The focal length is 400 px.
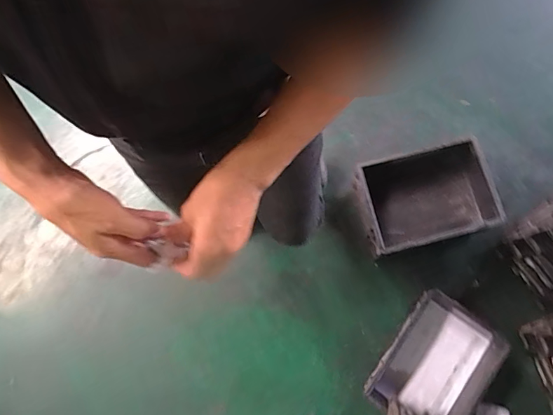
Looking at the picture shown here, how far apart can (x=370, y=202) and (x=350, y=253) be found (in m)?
0.26

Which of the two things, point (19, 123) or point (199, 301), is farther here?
point (199, 301)

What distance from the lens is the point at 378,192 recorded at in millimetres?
1120

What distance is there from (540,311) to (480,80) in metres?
0.81

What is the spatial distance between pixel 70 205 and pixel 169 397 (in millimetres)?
1016

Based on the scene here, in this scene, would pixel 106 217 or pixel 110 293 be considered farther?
pixel 110 293

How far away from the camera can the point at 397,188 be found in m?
1.12

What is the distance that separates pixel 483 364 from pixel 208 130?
1.07m

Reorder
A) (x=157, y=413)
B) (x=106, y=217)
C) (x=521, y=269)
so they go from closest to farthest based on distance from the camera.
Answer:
1. (x=106, y=217)
2. (x=521, y=269)
3. (x=157, y=413)

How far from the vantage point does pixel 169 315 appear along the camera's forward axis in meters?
1.26

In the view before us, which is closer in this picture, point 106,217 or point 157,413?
point 106,217

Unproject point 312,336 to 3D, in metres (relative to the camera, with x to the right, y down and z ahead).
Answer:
(0.111, 0.379, 1.191)

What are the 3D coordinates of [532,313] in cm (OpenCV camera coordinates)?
(77.3, 32.1, 112.1)

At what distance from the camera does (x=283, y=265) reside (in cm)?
123.9

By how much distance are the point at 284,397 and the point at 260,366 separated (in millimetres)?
110

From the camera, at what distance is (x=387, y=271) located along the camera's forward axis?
1.18 m

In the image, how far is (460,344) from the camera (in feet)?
3.65

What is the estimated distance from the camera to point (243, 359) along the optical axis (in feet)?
3.96

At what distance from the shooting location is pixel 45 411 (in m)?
1.29

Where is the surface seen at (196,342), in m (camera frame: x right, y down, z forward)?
(-0.224, 0.393, 1.229)

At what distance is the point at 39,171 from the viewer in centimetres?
35.1

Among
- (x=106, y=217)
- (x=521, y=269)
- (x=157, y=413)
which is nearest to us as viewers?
(x=106, y=217)

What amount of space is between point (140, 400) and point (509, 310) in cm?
110.7
